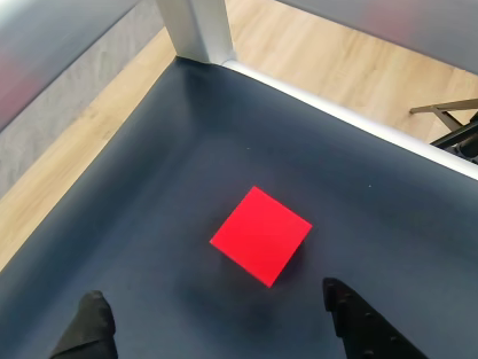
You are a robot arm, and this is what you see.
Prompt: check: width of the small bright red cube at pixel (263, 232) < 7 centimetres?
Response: yes

